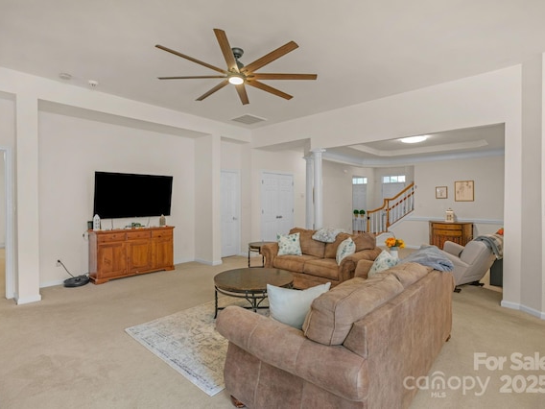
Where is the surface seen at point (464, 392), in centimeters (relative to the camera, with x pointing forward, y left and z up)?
(225, -138, -135)

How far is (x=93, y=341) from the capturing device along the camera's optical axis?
9.68ft

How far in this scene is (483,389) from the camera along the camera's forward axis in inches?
90.4

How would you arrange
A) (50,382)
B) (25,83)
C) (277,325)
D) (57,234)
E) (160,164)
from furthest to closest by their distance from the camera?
1. (160,164)
2. (57,234)
3. (25,83)
4. (50,382)
5. (277,325)

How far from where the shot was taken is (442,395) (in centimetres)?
221

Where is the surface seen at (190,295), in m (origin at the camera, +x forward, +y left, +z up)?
(4.36, 1.17, -1.29)

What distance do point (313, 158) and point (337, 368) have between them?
17.7 ft

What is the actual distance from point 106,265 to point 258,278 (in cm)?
300

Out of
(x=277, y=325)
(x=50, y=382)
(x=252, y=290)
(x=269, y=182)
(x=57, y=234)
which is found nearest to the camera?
(x=277, y=325)

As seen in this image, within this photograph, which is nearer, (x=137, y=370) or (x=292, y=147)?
(x=137, y=370)

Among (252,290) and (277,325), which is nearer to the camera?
(277,325)

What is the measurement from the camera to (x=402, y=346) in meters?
1.86

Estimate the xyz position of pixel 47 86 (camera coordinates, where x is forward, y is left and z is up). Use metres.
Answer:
(4.17, 3.09, 1.61)

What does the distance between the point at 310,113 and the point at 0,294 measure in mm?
5736

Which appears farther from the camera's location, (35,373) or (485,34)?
(485,34)

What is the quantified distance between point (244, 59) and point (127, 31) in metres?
1.25

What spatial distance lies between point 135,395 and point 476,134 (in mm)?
7495

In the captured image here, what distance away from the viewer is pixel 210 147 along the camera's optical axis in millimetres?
6402

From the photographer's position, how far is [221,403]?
208 centimetres

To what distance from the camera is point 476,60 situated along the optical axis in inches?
145

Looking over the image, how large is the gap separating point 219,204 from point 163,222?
1176mm

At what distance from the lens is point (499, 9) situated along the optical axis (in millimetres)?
2706

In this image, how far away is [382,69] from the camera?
393 centimetres
